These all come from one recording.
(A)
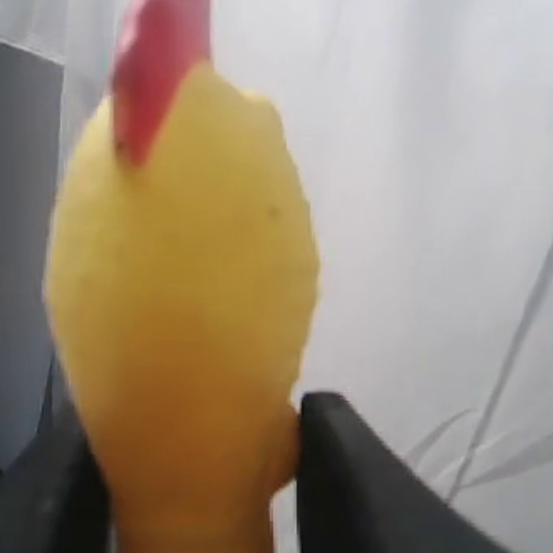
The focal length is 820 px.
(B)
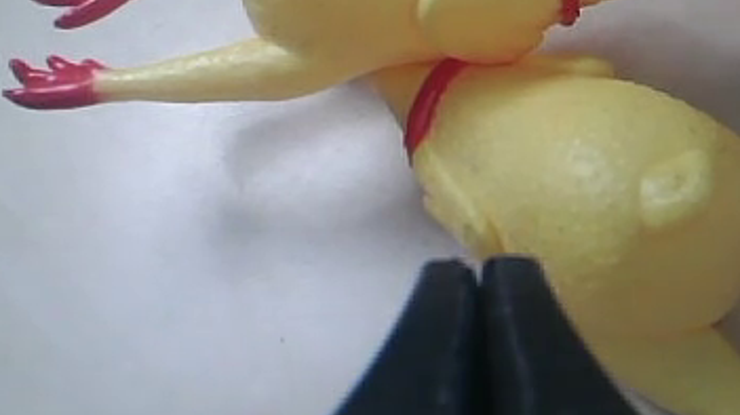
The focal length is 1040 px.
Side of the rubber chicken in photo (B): right.
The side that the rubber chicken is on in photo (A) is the left.
